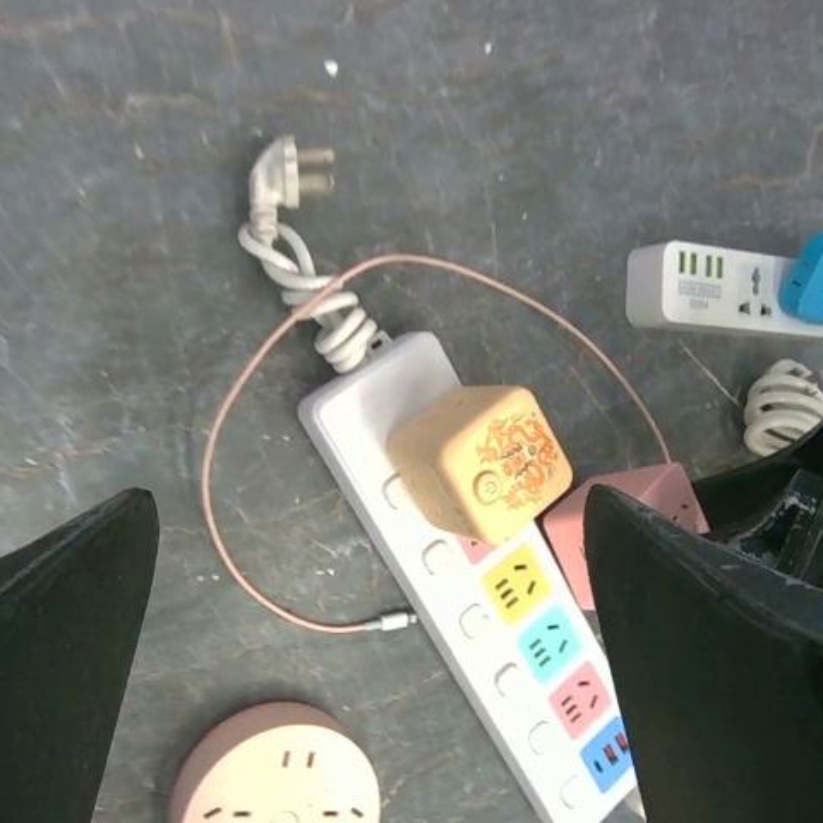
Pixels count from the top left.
Give the coordinates of the white power strip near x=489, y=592 relative to where the fingertips meet when the gripper is closed, in cm, camera axes x right, y down, z forward.
Answer:
(6.2, 7.6, 24.5)
From the spot where the gripper fingertips meet, where is the beige cube plug? I want three numbers in cm, along the camera axes x right, y down, z forward.
Answer:
(4.6, 0.1, 17.2)
